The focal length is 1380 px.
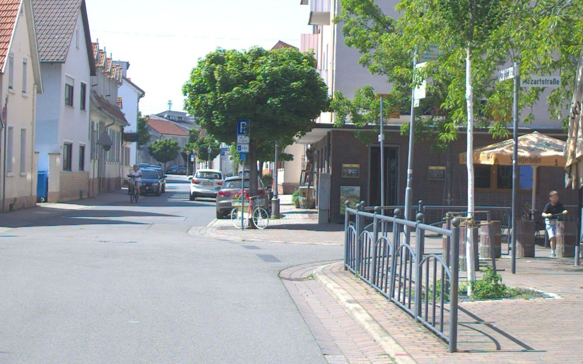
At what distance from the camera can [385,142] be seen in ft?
133

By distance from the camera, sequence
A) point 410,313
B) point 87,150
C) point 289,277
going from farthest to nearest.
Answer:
point 87,150, point 289,277, point 410,313

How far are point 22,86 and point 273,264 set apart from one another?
2570cm

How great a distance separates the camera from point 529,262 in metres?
21.9

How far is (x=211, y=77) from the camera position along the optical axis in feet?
127

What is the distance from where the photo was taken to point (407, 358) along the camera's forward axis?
10677 millimetres

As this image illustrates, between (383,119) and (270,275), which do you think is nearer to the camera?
(270,275)

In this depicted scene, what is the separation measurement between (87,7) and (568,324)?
49871 millimetres

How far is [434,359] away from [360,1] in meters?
25.5

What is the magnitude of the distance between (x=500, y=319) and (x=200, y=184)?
54.9 metres

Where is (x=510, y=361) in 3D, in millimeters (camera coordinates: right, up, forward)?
(1642, -1342, 10365)

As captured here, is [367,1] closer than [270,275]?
No

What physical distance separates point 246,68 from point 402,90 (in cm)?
547

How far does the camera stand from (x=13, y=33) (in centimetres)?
4578

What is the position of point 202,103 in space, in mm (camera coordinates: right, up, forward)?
(-2524, 2202, 38826)

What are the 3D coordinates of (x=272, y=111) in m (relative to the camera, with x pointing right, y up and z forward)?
(-0.51, 1.89, 37.27)

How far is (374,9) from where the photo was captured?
3492 centimetres

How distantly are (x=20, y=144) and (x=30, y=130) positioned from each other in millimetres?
1129

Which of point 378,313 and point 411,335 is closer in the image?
point 411,335

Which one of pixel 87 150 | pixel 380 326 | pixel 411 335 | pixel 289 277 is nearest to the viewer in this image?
pixel 411 335

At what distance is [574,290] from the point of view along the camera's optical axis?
16.4 meters

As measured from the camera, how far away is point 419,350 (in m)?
11.2

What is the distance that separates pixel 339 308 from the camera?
1557 centimetres
